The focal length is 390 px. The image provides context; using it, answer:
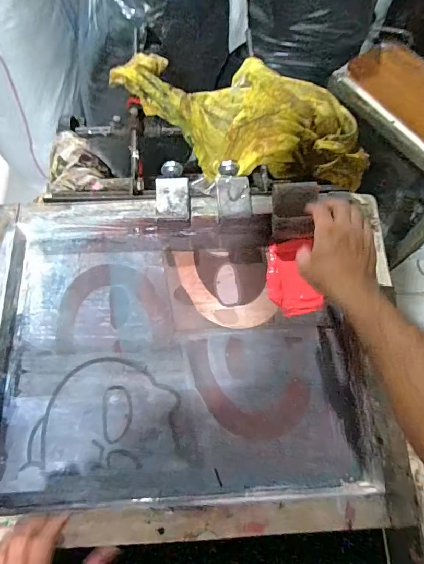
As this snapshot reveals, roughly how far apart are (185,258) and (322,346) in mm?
253

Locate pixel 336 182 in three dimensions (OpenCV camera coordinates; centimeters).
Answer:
(23.1, -18.6, 73.3)

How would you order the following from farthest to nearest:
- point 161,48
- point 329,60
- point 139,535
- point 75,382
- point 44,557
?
point 329,60 > point 161,48 > point 75,382 > point 139,535 > point 44,557

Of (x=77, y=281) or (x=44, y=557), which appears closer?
(x=44, y=557)

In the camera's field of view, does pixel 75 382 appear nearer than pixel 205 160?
Yes

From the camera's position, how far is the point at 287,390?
1.848 feet

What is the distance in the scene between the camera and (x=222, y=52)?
3.385 feet

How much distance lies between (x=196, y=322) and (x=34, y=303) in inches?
10.00

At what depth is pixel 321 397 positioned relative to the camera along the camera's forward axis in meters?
0.559

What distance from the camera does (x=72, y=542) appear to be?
0.465m

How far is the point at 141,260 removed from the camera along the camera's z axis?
643 millimetres

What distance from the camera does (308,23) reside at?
1037 mm

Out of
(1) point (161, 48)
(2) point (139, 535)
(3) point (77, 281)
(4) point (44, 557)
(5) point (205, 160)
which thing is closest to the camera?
(4) point (44, 557)

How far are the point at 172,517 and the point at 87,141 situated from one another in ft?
2.057

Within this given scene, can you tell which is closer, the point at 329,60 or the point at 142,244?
the point at 142,244

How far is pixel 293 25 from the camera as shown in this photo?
1.037m

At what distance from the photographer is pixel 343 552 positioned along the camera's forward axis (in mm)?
522

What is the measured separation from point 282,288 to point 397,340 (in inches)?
10.45

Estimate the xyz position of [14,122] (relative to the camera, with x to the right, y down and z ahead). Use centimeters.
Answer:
(-64.3, -51.9, 128.1)

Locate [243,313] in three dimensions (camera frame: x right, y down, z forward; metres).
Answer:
(0.048, 0.049, 0.607)

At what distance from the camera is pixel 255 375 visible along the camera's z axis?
573 millimetres

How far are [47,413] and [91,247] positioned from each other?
26.3cm

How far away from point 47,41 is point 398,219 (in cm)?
129.8
